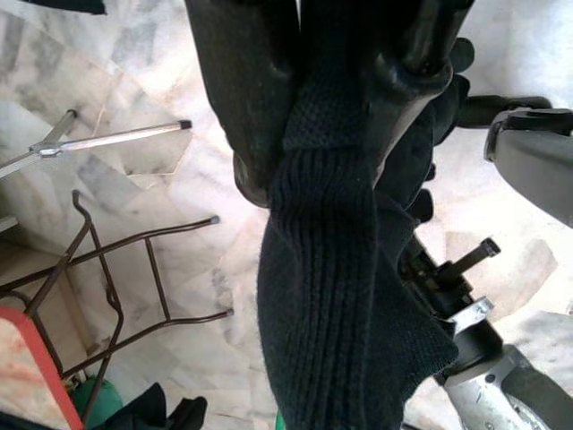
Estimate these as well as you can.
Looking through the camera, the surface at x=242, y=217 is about 45.0 in away.
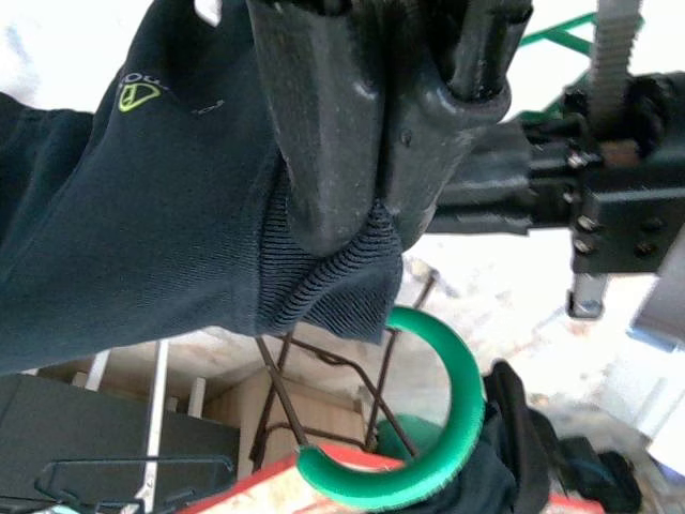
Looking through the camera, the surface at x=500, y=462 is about 31.5 in away.
